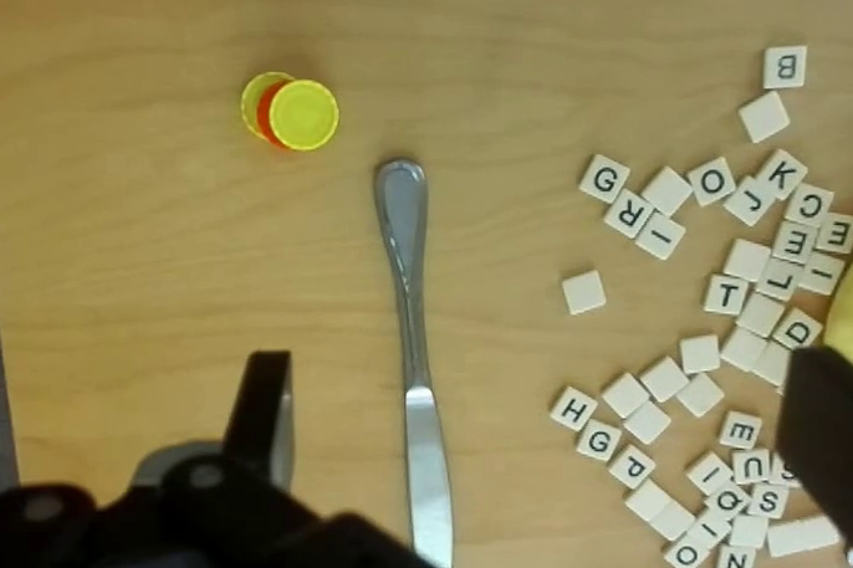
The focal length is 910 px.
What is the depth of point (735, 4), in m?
0.425
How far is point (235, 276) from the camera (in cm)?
45.5
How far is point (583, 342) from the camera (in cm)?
46.8
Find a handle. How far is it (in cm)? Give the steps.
Location: (401, 178)
Edges: (401, 159), (405, 380)
Size in the image = sqrt((405 - 401)**2 + (380 - 159)**2) = 221 px
Actual size ~ 11.5 cm
Distance = focal length * actual size / size in the image = 910 * 11.5 / 221 = 47.4 cm
